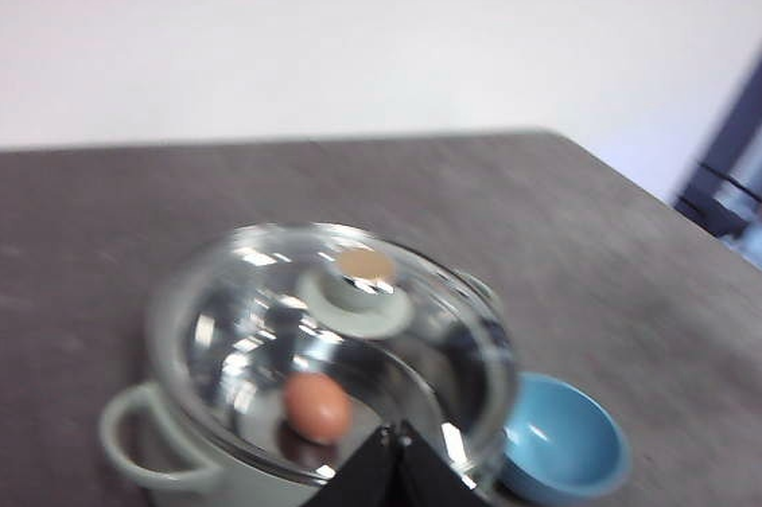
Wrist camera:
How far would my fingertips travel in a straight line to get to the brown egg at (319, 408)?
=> 0.316 meters
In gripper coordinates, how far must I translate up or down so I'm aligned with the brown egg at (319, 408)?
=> 0.144 meters down
